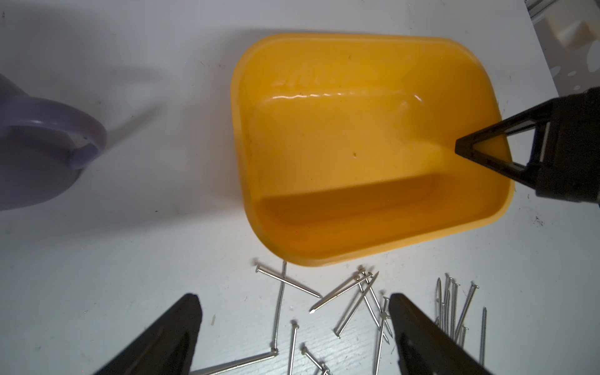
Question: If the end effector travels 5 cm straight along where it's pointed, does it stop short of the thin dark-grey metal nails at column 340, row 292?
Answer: Yes

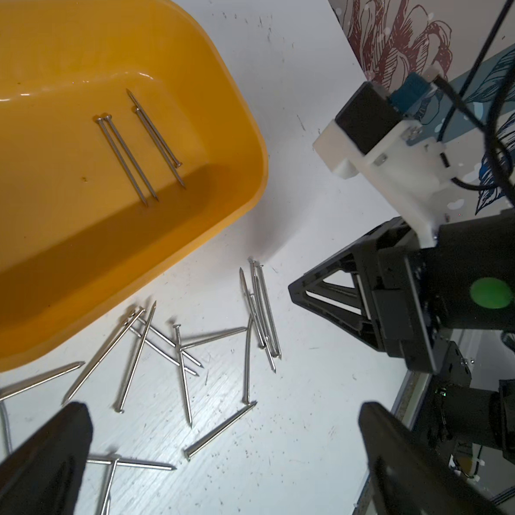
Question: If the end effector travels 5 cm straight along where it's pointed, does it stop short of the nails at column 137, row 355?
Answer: Yes

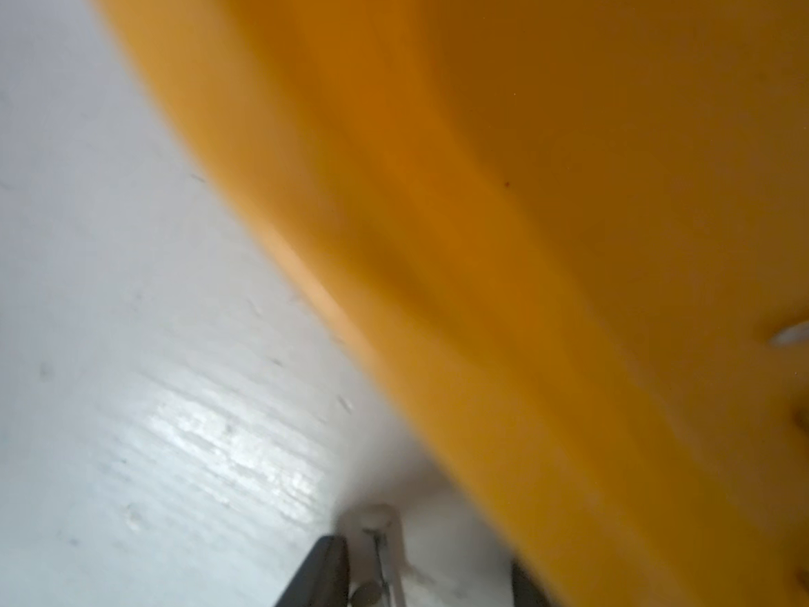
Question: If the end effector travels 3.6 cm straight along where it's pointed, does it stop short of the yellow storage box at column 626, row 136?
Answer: No

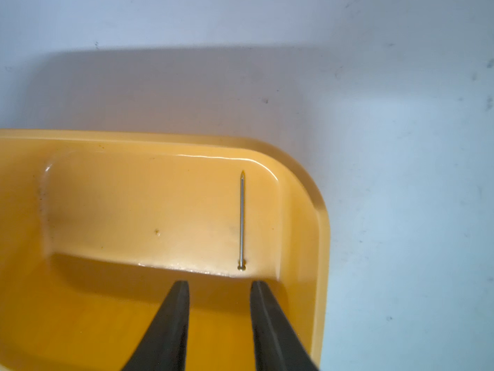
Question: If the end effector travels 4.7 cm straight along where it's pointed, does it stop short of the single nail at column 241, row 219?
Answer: Yes

